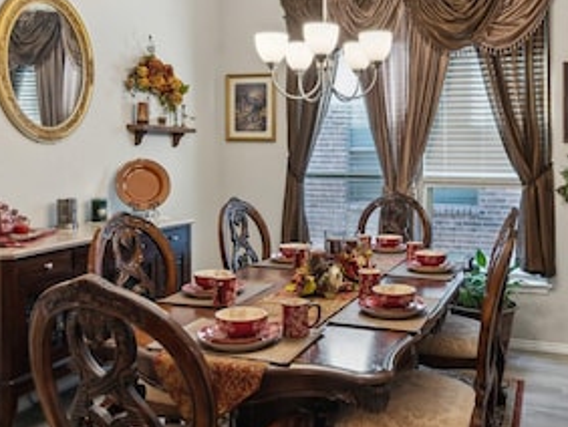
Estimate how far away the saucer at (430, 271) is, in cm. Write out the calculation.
Opposite edges: (406, 270), (456, 270)
Real span ≈ 24.3 cm
Span in the image = 456 - 406 = 50 px
Focal length ≈ 610 px
Distance = focal length * real span / span in the image = 610 * 24.3 / 50 = 296.5 cm
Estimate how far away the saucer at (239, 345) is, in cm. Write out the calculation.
Opposite edges: (197, 338), (280, 336)
Real span ≈ 26.6 cm
Span in the image = sqrt((280 - 197)^2 + (338 - 336)^2) = 83 px
Distance = focal length * real span / span in the image = 610 * 26.6 / 83 = 195.5 cm
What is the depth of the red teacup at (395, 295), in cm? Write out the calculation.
Opposite edges: (368, 296), (416, 296)
Real span ≈ 18.6 cm
Span in the image = 416 - 368 = 48 px
Distance = focal length * real span / span in the image = 610 * 18.6 / 48 = 236.4 cm
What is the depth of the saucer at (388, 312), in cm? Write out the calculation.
Opposite edges: (359, 306), (425, 309)
Real span ≈ 25.1 cm
Span in the image = sqrt((425 - 359)^2 + (309 - 306)^2) = 66 px
Distance = focal length * real span / span in the image = 610 * 25.1 / 66 = 232.0 cm
